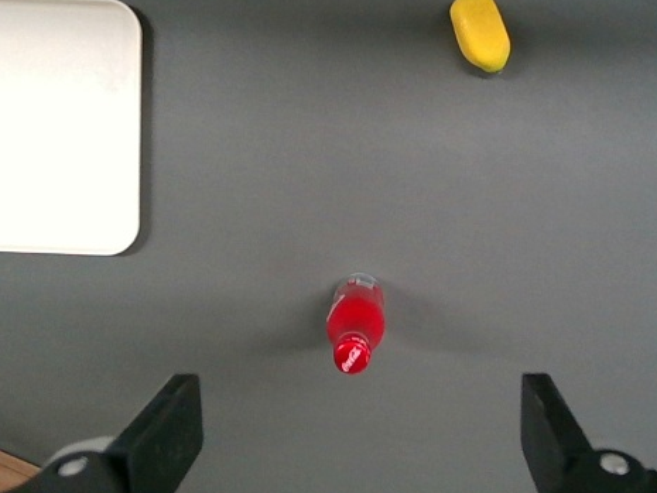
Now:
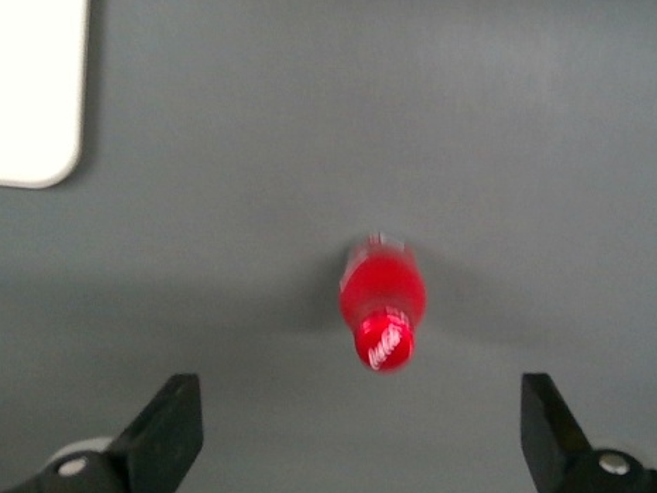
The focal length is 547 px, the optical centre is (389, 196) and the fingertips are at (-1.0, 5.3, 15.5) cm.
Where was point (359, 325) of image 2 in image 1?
[334, 347]
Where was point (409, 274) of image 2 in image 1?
[374, 306]
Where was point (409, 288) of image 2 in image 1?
[370, 319]
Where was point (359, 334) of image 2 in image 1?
[334, 353]
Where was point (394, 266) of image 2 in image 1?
[362, 303]
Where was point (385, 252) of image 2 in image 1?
[358, 289]
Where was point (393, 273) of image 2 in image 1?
[360, 309]
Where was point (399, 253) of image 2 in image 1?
[369, 290]
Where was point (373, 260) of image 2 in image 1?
[350, 296]
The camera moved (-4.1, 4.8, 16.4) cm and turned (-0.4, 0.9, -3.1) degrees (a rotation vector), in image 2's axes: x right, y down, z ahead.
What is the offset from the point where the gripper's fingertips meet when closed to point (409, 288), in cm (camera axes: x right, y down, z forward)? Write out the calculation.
In image 1: (370, 319)
Lens distortion: small
Without the rotation = (370, 319) rotated by (0.4, -0.9, 3.1) degrees = (355, 314)
Disparity in x = 355 - 409 = -54 px
Pixels from centre = 355 - 389 = -34 px
Depth = (focal length · move right - pixels from centre · move ahead) / disparity = (547 · (-4.1) - (-34) · 16.4) / (-54) = (-2242.7 - (-557.6)) / (-54) = -1685.1 / (-54) = 31.2 cm
Right of the camera = (x - centre x) · depth / focal length = (409 - 389) · 31.2 / 547 = 1.1 cm
Down from the camera = (y - centre y) · depth / focal length = (288 - 196) · 31.2 / 547 = 5.2 cm
From the fingertips = (right, down, depth) - fingertips = (1.1, 5.2, 31.2) - (-1.0, 5.3, 15.5) = (2.1, -0.1, 15.7) cm
Between the fingers? no
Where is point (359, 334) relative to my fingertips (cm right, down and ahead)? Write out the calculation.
In image 1: (334, 353)
Lens distortion: small
Without the rotation = (334, 353) rotated by (0.4, -0.9, 3.1) degrees = (317, 346)
Disparity in x = 317 - 359 = -42 px
Pixels from centre = 317 - 389 = -72 px
Depth = (focal length · move right - pixels from centre · move ahead) / disparity = (547 · (-4.1) - (-72) · 16.4) / (-42) = (-2242.7 - (-1180.8)) / (-42) = -1061.9 / (-42) = 25.3 cm
Right of the camera = (x - centre x) · depth / focal length = (359 - 389) · 25.3 / 547 = -1.4 cm
Down from the camera = (y - centre y) · depth / focal length = (334 - 196) · 25.3 / 547 = 6.4 cm
From the fingertips = (right, down, depth) - fingertips = (-1.4, 6.4, 25.3) - (-1.0, 5.3, 15.5) = (-0.4, 1.1, 9.8) cm
Between the fingers? no
